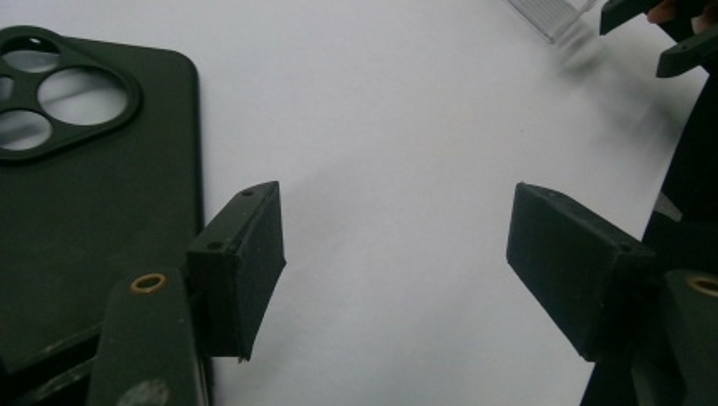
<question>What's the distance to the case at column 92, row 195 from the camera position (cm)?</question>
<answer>~13.3 centimetres.</answer>
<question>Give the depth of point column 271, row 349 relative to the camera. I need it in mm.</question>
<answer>~143 millimetres.</answer>
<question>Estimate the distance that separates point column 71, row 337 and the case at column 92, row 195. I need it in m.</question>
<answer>~0.049 metres.</answer>
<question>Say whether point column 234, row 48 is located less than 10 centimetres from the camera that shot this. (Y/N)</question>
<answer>N.</answer>
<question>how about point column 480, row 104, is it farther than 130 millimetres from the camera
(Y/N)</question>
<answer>Y.</answer>
